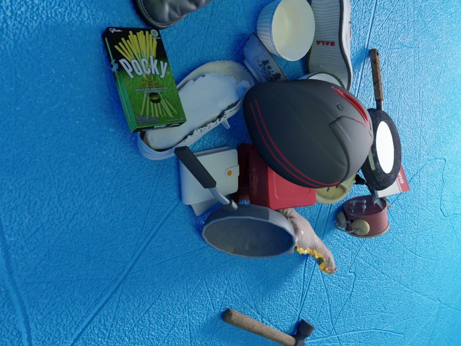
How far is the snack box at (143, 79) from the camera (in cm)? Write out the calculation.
Edge pixels: (127, 27), (158, 129)
Physical size parallel to the image plane ≈ 15.5 cm
Apparent size = √((158 - 127)² + (129 - 27)²) = 107 px
Focal length ≈ 440 px
Distance = focal length · physical size / apparent size = 440 · 15.5 / 107 = 63.7 cm
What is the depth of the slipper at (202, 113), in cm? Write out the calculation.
Edge pixels: (236, 62), (156, 160)
Physical size parallel to the image plane ≈ 21.0 cm
Apparent size = √((236 - 156)² + (160 - 62)²) = 127 px
Distance = focal length · physical size / apparent size = 440 · 21.0 / 127 = 72.8 cm
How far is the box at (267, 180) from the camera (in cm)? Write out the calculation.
Edge pixels: (239, 172), (315, 190)
Physical size parallel to the image plane ≈ 15.8 cm
Apparent size = √((315 - 239)² + (190 - 172)²) = 78 px
Distance = focal length · physical size / apparent size = 440 · 15.8 / 78 = 89.1 cm
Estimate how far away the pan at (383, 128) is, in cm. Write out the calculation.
Edge pixels: (376, 49), (366, 185)
Physical size parallel to the image plane ≈ 33.1 cm
Apparent size = √((376 - 366)² + (185 - 49)²) = 136 px
Distance = focal length · physical size / apparent size = 440 · 33.1 / 136 = 107.1 cm
